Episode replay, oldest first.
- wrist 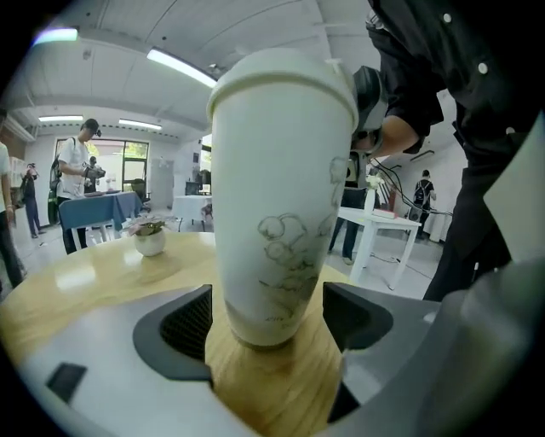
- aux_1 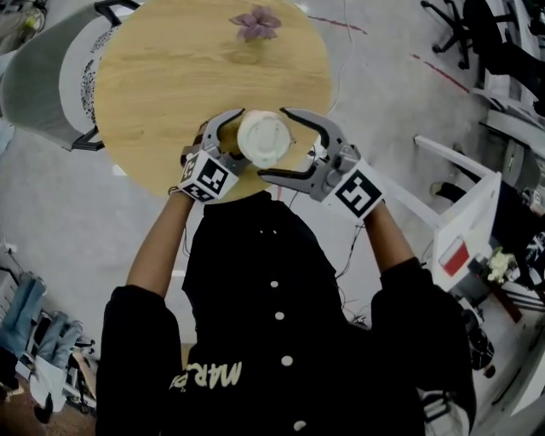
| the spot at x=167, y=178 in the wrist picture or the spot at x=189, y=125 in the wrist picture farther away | the spot at x=167, y=178 in the wrist picture |
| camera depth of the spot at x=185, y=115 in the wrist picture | 2.63 m |
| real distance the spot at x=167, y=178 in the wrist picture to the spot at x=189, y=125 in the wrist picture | 2.29 m |
